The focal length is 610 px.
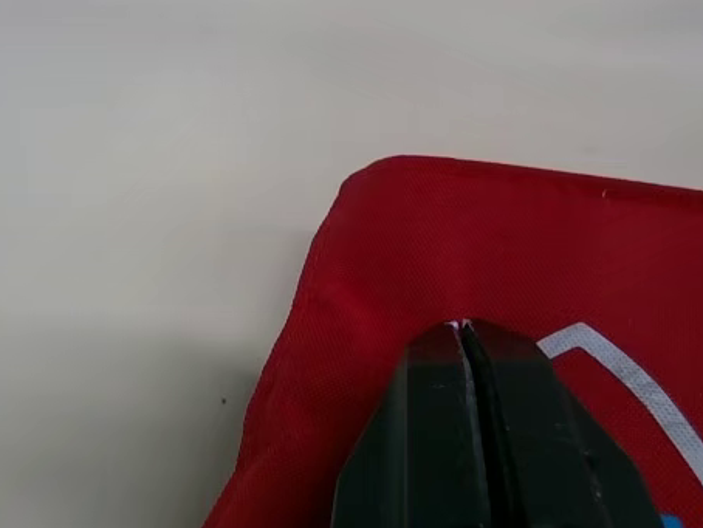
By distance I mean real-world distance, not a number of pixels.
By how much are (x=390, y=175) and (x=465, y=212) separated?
16 millimetres

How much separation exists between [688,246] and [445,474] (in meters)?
0.072

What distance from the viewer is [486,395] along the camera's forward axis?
0.068 m

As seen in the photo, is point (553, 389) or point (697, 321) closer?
point (553, 389)

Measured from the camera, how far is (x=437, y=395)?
2.71 inches

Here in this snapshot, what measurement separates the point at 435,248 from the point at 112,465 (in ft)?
0.264

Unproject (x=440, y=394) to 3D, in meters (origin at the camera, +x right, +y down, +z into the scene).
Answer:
(0.010, 0.015, 0.069)

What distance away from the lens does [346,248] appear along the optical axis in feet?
0.367

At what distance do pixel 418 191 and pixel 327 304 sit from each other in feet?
0.087

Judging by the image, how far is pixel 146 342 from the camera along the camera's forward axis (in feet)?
0.481

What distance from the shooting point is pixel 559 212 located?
112 mm

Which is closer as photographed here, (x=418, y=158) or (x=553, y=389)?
(x=553, y=389)

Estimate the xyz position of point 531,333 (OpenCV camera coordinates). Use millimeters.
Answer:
(32, 12, 104)

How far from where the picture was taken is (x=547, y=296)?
10.7 centimetres

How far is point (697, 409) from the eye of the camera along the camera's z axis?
92mm

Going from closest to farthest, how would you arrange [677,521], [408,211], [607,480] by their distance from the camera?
[607,480] → [677,521] → [408,211]

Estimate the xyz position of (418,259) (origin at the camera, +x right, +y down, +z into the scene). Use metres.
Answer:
(0.012, -0.001, 0.108)

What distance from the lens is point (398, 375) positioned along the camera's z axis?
0.075m

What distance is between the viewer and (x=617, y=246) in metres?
0.107

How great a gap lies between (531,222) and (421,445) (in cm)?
6.2

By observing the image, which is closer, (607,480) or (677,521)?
(607,480)

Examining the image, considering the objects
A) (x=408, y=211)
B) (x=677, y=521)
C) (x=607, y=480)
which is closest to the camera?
(x=607, y=480)
